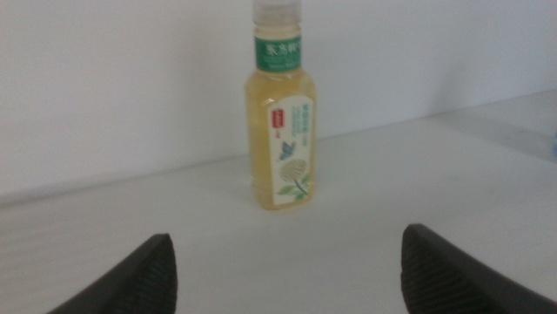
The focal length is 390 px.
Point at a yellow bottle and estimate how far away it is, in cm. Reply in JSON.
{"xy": [279, 85], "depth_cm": 34.0}
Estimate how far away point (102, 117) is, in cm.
42.7
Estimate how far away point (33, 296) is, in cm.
32.3
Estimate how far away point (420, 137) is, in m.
0.531
